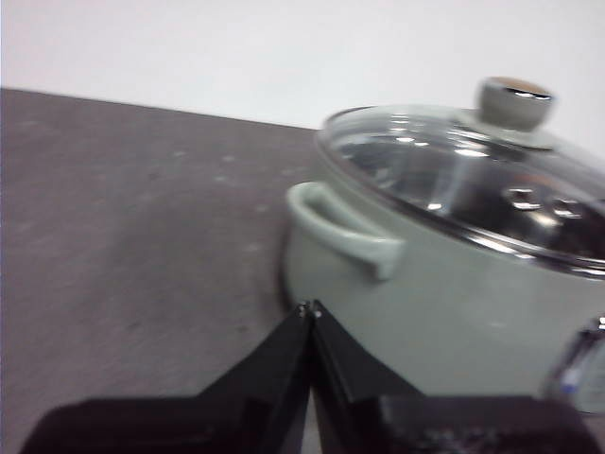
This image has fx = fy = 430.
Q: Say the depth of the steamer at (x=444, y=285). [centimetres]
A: 22.0 cm
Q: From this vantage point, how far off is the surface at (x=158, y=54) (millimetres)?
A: 686 mm
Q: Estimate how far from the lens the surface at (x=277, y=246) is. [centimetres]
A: 42.0 cm
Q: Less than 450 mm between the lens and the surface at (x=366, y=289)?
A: Yes
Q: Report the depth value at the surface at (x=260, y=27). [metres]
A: 0.712 m
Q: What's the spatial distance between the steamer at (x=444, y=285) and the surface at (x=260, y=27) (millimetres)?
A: 627 mm
